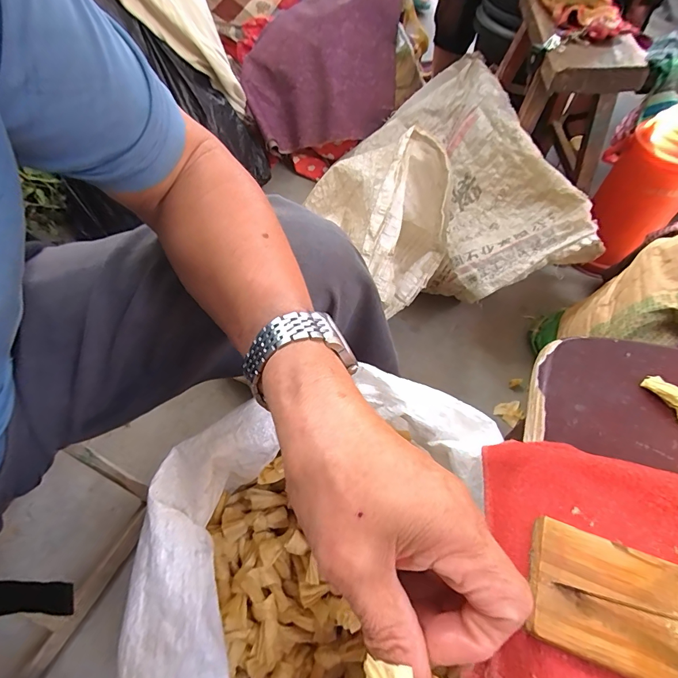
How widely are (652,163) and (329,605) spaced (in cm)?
89.1

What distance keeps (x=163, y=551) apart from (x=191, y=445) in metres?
0.078

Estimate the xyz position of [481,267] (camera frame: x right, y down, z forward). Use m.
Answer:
(0.259, -0.129, 0.720)

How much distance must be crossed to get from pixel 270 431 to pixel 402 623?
19.6 cm

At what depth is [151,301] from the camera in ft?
1.077

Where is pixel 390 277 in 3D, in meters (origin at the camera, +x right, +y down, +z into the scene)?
(0.072, -0.086, 0.553)

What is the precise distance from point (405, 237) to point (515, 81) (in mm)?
475

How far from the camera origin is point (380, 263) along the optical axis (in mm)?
543

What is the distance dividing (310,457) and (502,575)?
0.088 metres

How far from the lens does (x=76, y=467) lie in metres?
0.697

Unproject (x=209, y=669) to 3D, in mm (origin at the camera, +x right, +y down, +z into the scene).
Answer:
(-91, 230, 277)

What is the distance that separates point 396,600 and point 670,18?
2870 millimetres

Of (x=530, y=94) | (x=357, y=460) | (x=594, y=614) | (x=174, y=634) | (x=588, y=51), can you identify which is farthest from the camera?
(x=530, y=94)

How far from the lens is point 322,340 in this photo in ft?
0.687

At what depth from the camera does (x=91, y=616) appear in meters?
0.585

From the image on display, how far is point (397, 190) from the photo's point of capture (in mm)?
579

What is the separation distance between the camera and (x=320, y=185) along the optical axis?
71.2 centimetres

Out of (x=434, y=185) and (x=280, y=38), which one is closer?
(x=434, y=185)

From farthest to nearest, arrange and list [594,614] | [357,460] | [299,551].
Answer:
[299,551]
[594,614]
[357,460]

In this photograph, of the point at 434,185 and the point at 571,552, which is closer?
the point at 571,552

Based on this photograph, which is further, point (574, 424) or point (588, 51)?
point (588, 51)

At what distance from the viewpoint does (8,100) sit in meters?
0.182

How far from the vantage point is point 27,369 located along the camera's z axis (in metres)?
0.338
